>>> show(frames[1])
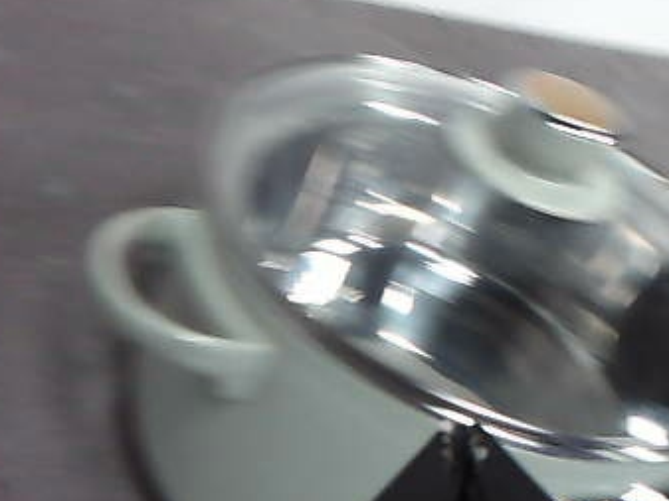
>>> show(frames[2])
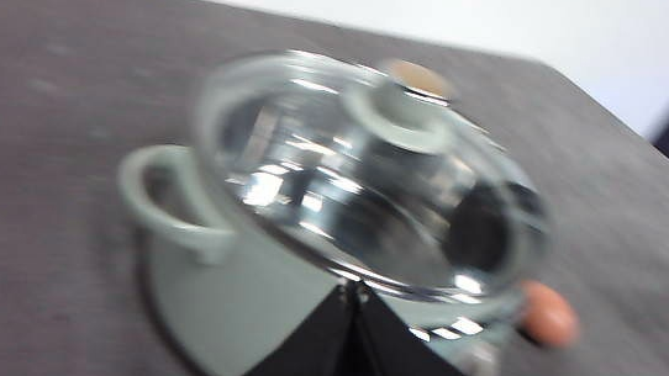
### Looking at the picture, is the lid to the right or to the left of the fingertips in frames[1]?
right

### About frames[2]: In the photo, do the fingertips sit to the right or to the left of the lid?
left

